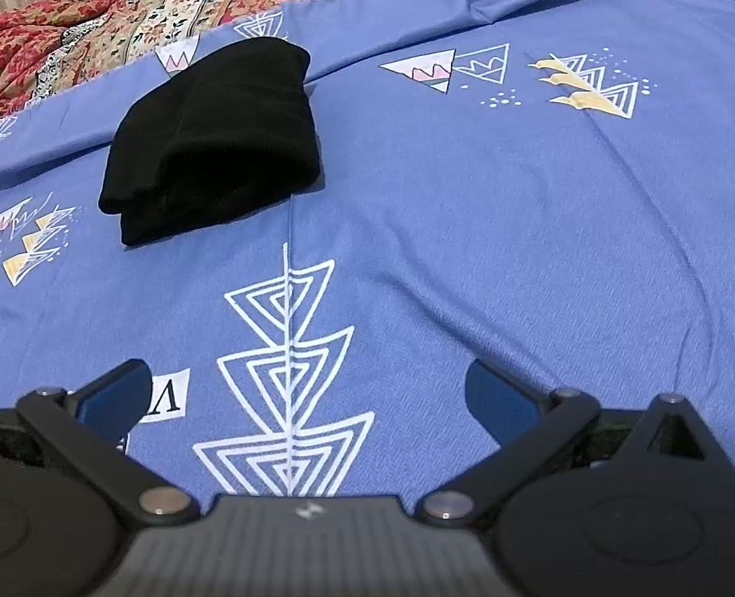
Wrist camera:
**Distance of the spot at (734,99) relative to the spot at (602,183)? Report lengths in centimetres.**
19.8

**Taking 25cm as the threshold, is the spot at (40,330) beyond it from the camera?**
yes

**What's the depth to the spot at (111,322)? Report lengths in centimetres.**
35.8

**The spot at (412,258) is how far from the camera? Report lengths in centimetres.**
31.0

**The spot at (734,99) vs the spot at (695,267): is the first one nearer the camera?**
no

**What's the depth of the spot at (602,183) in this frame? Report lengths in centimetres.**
31.1

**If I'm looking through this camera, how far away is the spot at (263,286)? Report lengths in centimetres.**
33.6

